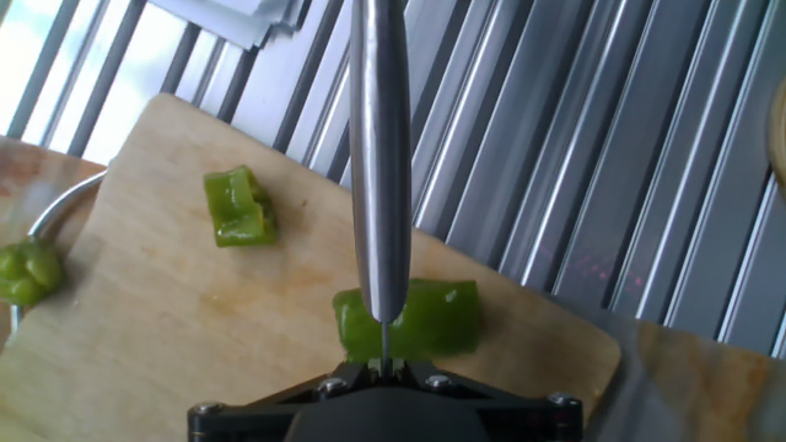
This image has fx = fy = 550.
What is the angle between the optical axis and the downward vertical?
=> Roughly 4 deg.
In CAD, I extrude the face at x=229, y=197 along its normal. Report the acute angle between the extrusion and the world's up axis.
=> Roughly 10 deg.
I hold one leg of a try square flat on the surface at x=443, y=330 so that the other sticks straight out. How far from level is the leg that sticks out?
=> Roughly 72 deg.
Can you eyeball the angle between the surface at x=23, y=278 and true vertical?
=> Roughly 75 deg.
